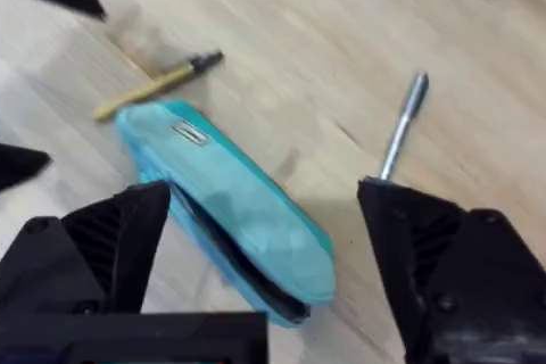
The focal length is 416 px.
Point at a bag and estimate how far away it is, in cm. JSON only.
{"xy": [227, 212], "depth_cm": 32.0}
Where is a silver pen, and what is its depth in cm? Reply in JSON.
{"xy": [403, 126], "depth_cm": 39.5}
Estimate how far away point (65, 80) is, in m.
0.432
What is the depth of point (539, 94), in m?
0.396
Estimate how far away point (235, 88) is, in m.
0.419
